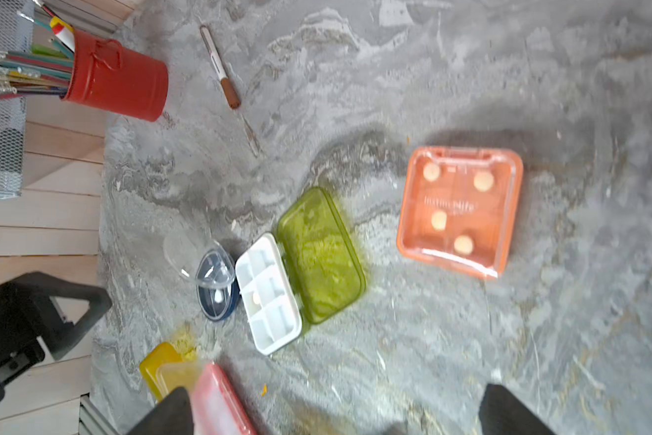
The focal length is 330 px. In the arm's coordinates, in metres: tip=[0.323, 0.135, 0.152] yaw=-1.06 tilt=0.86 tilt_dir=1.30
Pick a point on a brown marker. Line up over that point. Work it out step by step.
Brown marker: pixel (232, 98)
Spot straight below the gripper: (490, 324)
Gap right in the picture ≈ -0.266 m
Gap up in the picture ≈ 0.202 m
Picture right, in the arm's axes = (cos(yaw), sin(yaw)) = (cos(-1.06), sin(-1.06)) = (0.489, -0.872)
Picture up, in the arm's axes = (-sin(yaw), cos(yaw)) = (0.872, 0.489)
Move = gap right × picture right + gap up × picture up = -0.266 × (0.489, -0.872) + 0.202 × (0.872, 0.489) = (0.046, 0.331) m
Target = tip + move = (0.323, 0.135) + (0.046, 0.331) = (0.369, 0.466) m
Distance to move = √(0.046² + 0.331²) = 0.334 m
Lined up before the move (within 0.02 m)? 0.334 ≥ 0.02, so no
